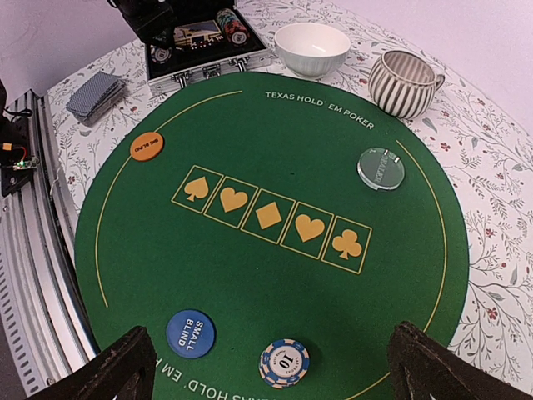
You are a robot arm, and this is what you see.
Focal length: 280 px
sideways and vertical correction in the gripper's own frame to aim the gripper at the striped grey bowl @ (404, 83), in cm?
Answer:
17.8 to the right, 8.6 up
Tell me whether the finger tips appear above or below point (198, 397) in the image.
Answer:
above
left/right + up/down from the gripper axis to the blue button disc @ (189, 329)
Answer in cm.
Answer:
7.5 to the left, 12.9 down
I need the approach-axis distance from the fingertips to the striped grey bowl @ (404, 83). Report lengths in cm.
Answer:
29.2
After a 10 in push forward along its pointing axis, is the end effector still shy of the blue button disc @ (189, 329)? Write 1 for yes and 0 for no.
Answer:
0
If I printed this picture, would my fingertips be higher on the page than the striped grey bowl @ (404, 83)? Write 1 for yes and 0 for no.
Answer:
0
